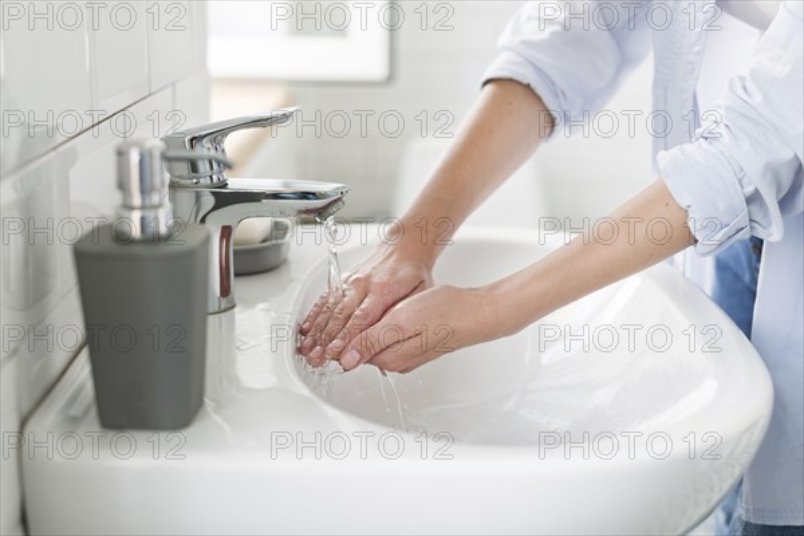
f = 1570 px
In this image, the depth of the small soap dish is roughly 1355 mm.
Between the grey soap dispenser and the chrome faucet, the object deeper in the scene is the chrome faucet.
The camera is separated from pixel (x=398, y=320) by 1206 mm.
